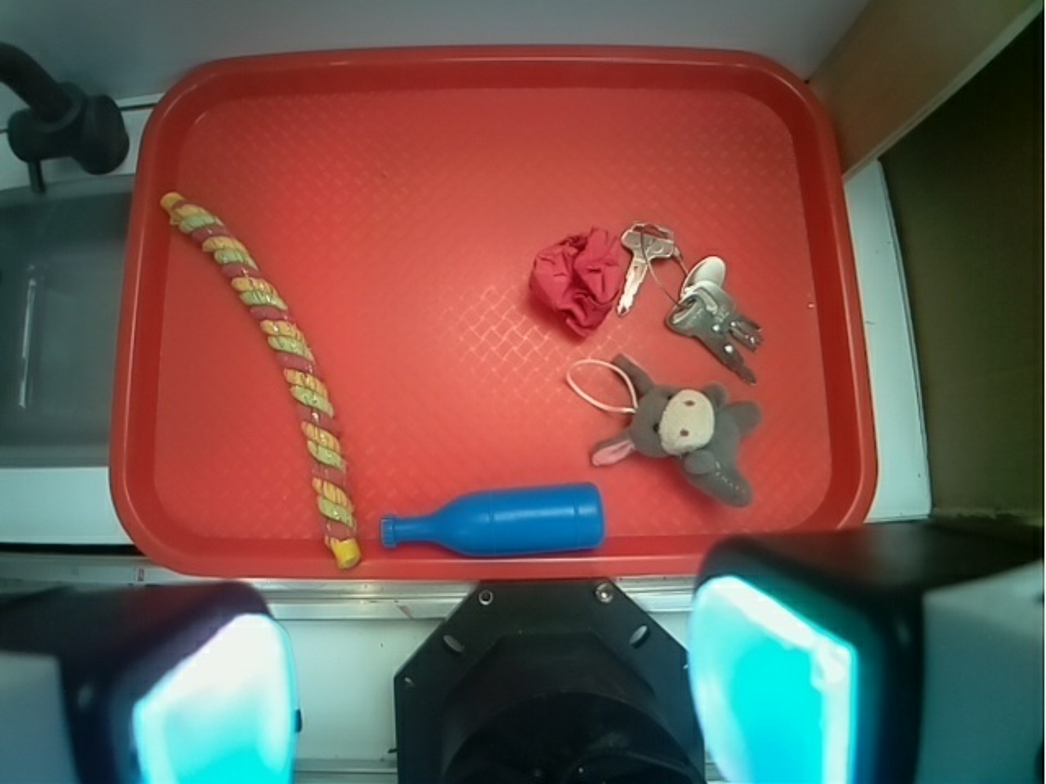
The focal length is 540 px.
the depth at the grey plush animal at (687, 430)? Answer: 10.5 inches.
What would you say the width of the wadded red cloth ball at (581, 278) is? Answer: 1.6 inches.
What's the distance to the tray at (492, 59) from the camera position? Answer: 11.8 inches.
Determine whether the blue plastic bottle toy at (499, 518) is narrower than 0.8 inches. Answer: No.
How long is the blue plastic bottle toy at (499, 518)? Answer: 4.2 inches.
